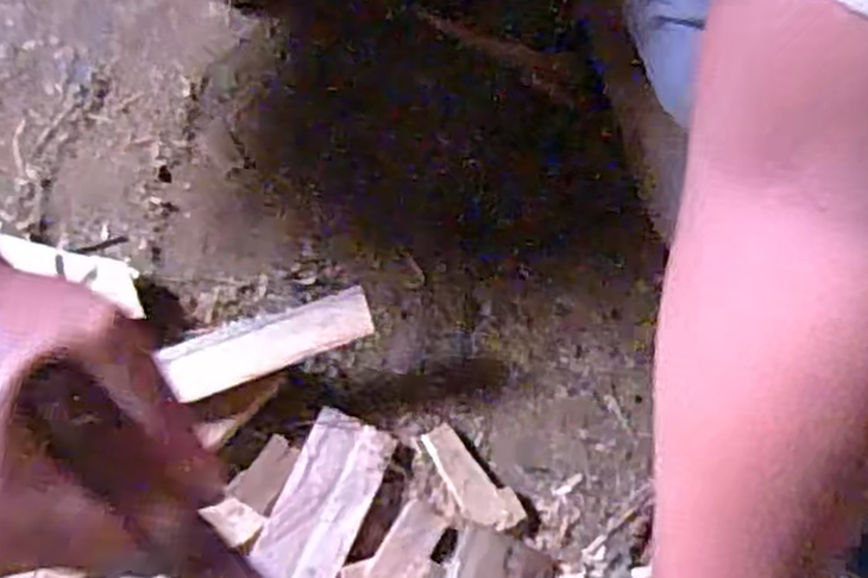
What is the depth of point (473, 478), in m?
0.592
